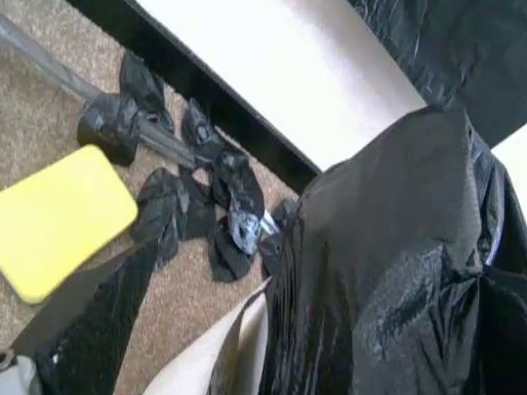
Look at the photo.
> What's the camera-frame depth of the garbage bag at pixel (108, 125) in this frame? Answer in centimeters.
Around 32.8 cm.
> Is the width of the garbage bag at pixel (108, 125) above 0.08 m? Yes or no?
No.
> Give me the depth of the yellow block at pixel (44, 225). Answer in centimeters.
Roughly 27.3 cm.
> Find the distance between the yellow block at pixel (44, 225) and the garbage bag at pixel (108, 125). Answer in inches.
Somewhere around 3.8 in.
